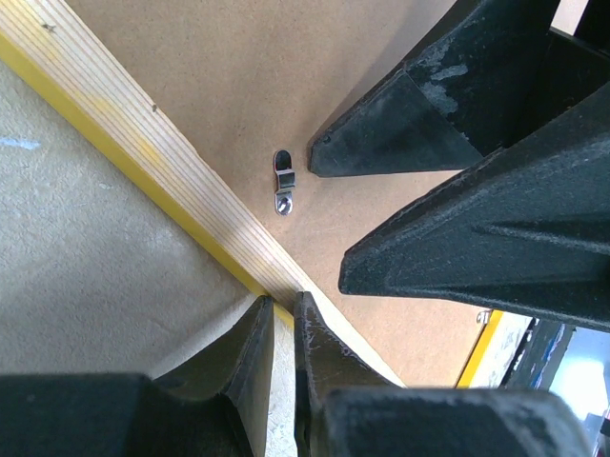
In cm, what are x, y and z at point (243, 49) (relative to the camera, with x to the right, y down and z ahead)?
(-1.9, -5.7, 13.0)

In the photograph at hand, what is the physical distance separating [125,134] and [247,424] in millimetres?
75

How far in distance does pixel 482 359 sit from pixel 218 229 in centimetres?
28.5

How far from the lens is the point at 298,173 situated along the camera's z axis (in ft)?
0.507

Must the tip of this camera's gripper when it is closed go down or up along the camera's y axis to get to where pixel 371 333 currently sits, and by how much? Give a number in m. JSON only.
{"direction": "down", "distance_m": 0.026}

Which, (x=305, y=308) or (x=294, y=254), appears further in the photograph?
(x=294, y=254)

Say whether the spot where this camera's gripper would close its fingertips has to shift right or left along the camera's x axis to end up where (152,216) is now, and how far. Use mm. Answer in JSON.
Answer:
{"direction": "left", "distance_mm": 40}

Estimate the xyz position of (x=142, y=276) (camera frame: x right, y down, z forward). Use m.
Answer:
(-0.051, 0.015, 0.128)

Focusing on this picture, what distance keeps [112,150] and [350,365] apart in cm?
8.2

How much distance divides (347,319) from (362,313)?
0.037 feet

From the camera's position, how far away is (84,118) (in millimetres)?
102

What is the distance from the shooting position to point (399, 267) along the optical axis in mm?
101

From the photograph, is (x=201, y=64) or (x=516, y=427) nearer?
(x=516, y=427)

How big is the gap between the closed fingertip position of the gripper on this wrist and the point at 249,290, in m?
0.018

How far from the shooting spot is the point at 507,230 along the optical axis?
9.6cm

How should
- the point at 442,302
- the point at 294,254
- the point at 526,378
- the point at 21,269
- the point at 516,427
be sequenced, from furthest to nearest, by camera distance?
the point at 526,378, the point at 442,302, the point at 294,254, the point at 21,269, the point at 516,427

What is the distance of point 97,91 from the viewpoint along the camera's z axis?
9.8cm

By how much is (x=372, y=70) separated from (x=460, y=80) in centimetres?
4.7

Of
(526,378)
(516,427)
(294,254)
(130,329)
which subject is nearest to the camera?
(516,427)

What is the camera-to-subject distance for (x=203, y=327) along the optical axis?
0.482ft

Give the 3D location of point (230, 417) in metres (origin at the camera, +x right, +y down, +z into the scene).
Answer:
(-0.012, 0.030, 0.064)

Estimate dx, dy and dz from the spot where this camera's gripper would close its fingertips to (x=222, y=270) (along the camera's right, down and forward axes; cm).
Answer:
(-2.3, -1.1, 0.0)

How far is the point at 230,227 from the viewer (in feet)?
0.417

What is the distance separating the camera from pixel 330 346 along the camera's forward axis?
93mm

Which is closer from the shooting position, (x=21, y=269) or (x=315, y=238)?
(x=21, y=269)

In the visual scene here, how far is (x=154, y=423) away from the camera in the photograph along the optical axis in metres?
0.040
